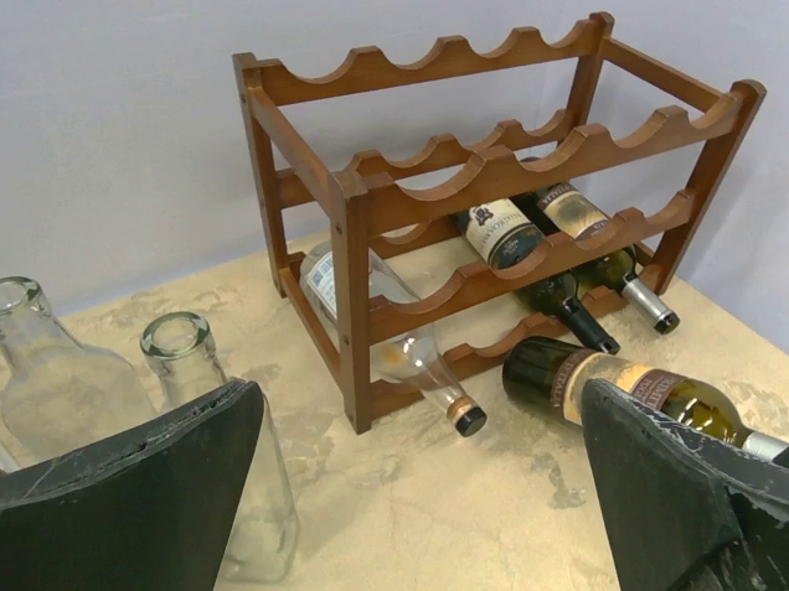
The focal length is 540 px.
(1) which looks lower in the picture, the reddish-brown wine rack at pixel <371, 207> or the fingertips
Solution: the fingertips
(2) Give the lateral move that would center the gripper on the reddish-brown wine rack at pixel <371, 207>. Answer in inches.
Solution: left: 1.6in
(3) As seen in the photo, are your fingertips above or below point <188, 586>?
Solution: above
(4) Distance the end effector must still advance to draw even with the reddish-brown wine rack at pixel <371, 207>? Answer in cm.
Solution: 19.2cm
